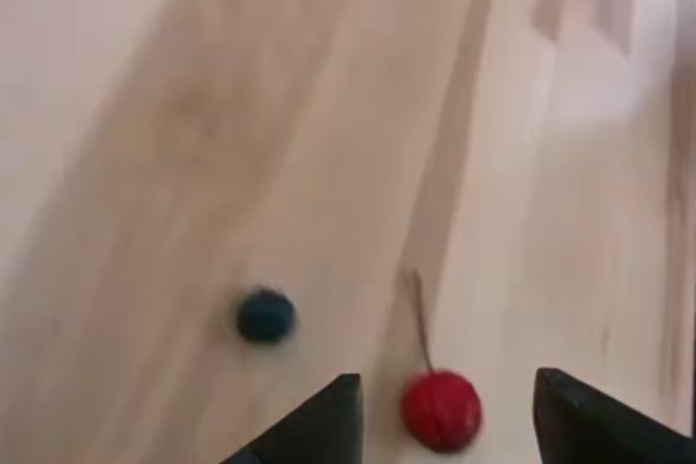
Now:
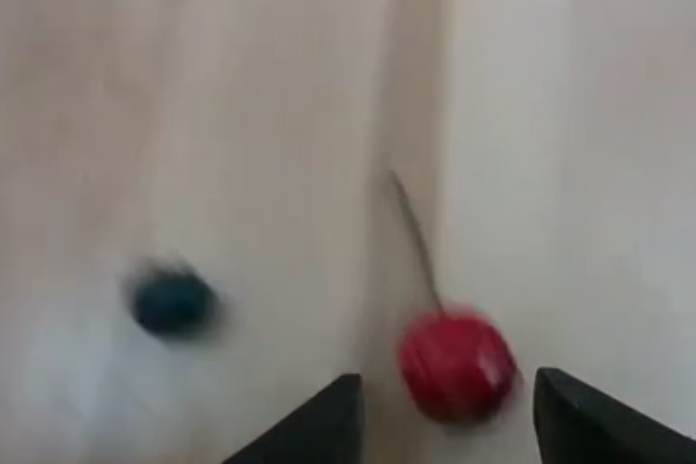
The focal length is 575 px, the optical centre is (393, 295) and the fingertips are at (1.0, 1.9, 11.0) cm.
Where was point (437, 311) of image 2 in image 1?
[429, 372]
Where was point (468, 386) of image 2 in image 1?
[455, 424]
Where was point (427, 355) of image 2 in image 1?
[421, 397]
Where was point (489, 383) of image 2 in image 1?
[465, 422]
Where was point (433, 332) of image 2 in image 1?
[426, 383]
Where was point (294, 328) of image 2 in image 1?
[336, 360]
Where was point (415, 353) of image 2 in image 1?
[411, 396]
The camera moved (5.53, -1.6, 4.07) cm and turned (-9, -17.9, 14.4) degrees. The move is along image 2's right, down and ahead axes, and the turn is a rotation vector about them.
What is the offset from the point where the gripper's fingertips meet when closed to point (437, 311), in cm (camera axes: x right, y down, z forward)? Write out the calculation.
In image 1: (429, 372)
Lens distortion: small
With the camera's turn undone = (429, 372) rotated by (9, 17.9, -14.4) degrees = (625, 248)
Shift in x = 625 - 437 = 188 px
Pixels from centre = 625 - 393 = 232 px
Depth = (focal length * move right - pixels from centre * move ahead) / shift = (575 * 5.53 - 232 * 4.07) / 188 = (3179.75 - 944.24) / 188 = 2235.51 / 188 = 11.9 cm
Right of the camera = (x - centre x) * depth / focal length = (437 - 393) * 11.9 / 575 = 0.9 cm
Down from the camera = (y - centre y) * depth / focal length = (311 - 295) * 11.9 / 575 = 0.3 cm
Offset = (right, down, depth) - fingertips = (0.9, 0.3, 11.9) - (1.0, 1.9, 11.0) = (-0.1, -1.6, 0.9) cm
Is that point where the fingertips would close? maybe
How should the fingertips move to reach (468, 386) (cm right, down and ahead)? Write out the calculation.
In image 1: (455, 424)
Lens distortion: small
With the camera's turn undone = (455, 424) rotated by (9, 17.9, -14.4) degrees = (667, 295)
Shift in x = 667 - 468 = 199 px
Pixels from centre = 667 - 393 = 274 px
Depth = (focal length * move right - pixels from centre * move ahead) / shift = (575 * 5.53 - 274 * 4.07) / 199 = (3179.75 - 1115.18) / 199 = 2064.57 / 199 = 10.4 cm
Right of the camera = (x - centre x) * depth / focal length = (468 - 393) * 10.4 / 575 = 1.4 cm
Down from the camera = (y - centre y) * depth / focal length = (386 - 295) * 10.4 / 575 = 1.6 cm
Offset = (right, down, depth) - fingertips = (1.4, 1.6, 10.4) - (1.0, 1.9, 11.0) = (0.4, -0.3, -0.6) cm
Is that point where the fingertips would close? yes
